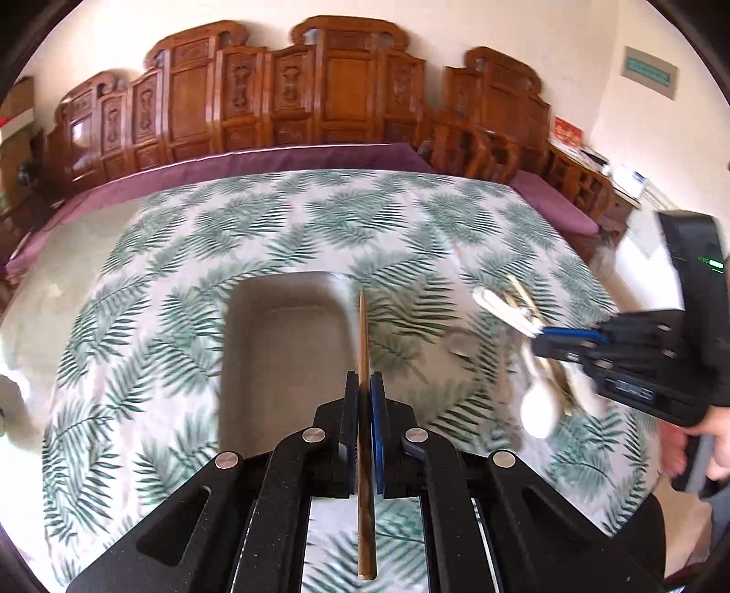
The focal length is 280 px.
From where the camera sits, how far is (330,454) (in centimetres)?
7.5

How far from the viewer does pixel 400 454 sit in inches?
2.90

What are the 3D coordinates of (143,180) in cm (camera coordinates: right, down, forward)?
(-93.1, -54.7, 80.7)

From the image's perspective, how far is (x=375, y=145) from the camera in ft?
3.518

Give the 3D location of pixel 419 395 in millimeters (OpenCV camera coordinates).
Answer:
(55, 84, 265)

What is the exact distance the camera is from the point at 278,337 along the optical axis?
0.287 metres

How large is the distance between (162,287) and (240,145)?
1004mm

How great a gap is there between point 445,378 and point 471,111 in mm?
1388

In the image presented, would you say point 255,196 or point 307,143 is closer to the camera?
point 255,196

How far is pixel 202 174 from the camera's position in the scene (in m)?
0.816

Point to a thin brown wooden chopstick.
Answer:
(364, 338)

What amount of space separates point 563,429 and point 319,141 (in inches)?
50.25

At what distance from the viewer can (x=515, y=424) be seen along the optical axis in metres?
0.249

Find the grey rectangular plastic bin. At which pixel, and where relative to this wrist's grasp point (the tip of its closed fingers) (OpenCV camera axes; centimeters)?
(283, 301), offset (-8.9, -4.5, 17.0)

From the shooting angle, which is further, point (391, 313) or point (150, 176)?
point (150, 176)

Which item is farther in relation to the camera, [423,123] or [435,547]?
[423,123]

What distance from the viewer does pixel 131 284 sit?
0.314 metres

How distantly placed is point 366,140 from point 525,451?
4.152 feet

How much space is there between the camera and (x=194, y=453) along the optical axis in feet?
0.646
